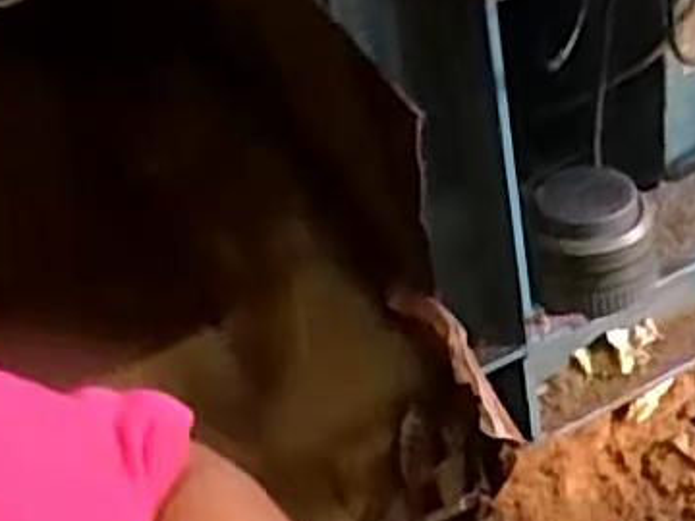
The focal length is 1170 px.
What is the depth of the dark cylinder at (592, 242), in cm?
121.2
